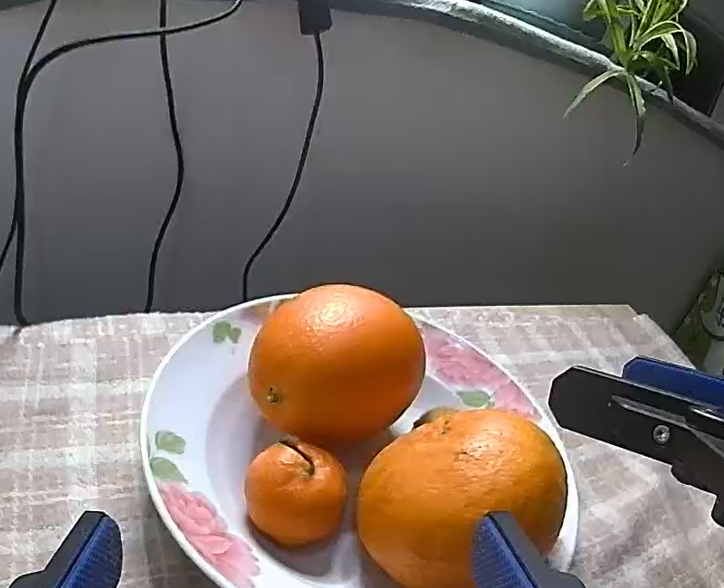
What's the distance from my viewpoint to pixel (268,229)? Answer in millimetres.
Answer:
about 442 mm
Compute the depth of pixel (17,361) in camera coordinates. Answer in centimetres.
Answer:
about 22 cm
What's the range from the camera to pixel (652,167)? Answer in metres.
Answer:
about 0.57 m
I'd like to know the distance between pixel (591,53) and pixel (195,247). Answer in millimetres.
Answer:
about 396 mm
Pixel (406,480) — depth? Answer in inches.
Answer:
about 7 in
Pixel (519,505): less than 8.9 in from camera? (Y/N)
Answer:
Y
